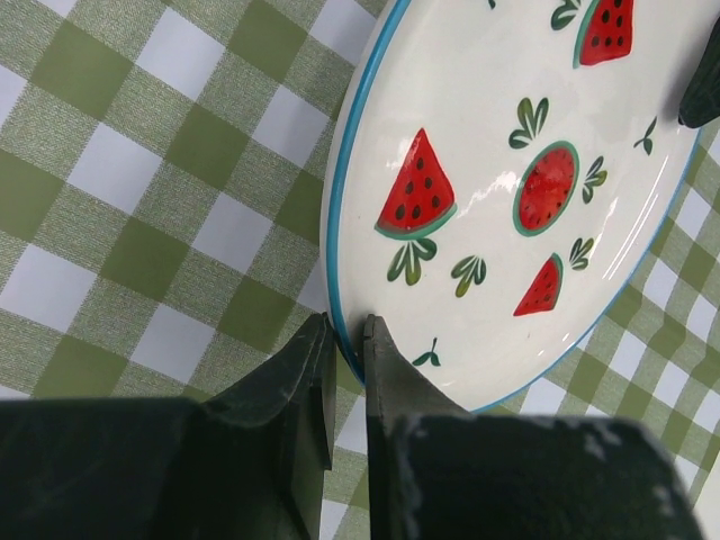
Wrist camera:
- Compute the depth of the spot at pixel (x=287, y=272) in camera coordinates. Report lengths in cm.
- Approximately 18.6 centimeters.
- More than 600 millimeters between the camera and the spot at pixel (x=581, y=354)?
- nope
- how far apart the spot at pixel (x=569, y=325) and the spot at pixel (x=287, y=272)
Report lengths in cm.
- roughly 15.1 centimeters
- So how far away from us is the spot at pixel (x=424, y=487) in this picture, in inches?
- I'd estimate 1.2 inches.
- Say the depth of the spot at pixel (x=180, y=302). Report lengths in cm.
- It's roughly 17.2 centimeters from the lens.
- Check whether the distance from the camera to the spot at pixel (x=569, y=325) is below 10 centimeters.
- nope
